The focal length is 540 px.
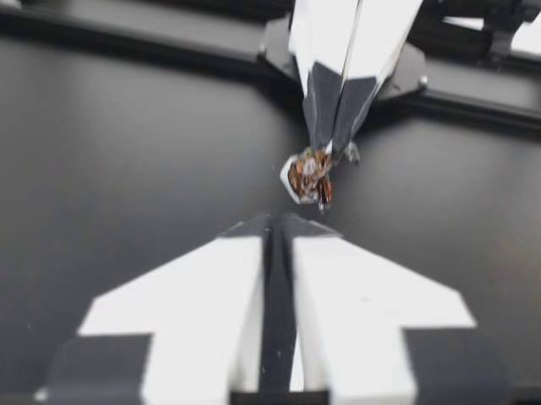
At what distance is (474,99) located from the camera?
2.056 feet

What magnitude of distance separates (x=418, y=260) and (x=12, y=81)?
441 mm

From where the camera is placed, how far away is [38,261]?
38.6cm

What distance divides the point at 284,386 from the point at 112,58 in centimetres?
43.9

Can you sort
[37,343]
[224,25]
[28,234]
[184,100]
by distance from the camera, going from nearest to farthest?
1. [37,343]
2. [28,234]
3. [184,100]
4. [224,25]

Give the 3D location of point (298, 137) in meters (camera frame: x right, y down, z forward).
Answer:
(0.012, -0.064, 0.546)

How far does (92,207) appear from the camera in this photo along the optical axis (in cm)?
43.4

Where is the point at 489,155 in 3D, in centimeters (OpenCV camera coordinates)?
(21.3, -4.7, 56.7)

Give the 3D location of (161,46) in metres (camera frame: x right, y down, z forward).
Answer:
(-0.146, -0.179, 0.629)

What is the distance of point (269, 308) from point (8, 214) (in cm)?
21.6

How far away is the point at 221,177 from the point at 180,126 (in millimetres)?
86

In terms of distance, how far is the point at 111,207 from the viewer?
43.6 cm

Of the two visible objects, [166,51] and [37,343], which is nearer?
[37,343]

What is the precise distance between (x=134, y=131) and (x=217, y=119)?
8.4 centimetres

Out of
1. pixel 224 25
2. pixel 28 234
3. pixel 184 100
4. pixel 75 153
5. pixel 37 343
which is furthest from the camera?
pixel 224 25

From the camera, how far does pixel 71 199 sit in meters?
0.437

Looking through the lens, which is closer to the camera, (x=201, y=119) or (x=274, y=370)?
(x=274, y=370)

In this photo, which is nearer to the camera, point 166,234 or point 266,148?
point 166,234

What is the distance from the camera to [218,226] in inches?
17.17

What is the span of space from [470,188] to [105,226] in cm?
33.4

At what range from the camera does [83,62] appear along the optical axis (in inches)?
23.58

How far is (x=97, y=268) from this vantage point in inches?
15.30

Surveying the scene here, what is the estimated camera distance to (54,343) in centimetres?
34.0
